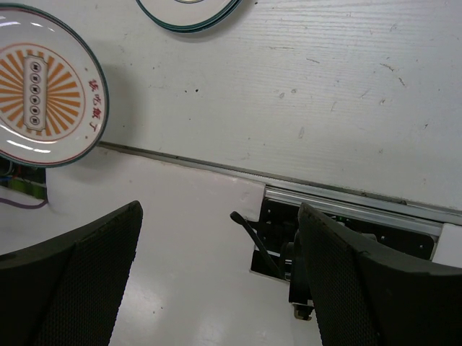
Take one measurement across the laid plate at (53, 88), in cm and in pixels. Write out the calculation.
Physical size ≈ 19.0 cm
Edges: (54, 17), (54, 166)
Size in the image = 166 − 17 = 149 px
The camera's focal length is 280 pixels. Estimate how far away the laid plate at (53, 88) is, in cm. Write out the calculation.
Depth = focal length × physical size ÷ size in the image = 280 × 19.0 ÷ 149 = 35.7 cm
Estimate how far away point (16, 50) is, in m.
0.35
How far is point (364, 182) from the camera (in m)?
0.33
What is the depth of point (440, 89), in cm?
28.6
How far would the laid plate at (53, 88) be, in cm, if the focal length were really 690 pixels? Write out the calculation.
Depth = focal length × physical size ÷ size in the image = 690 × 19.0 ÷ 149 = 88.0 cm
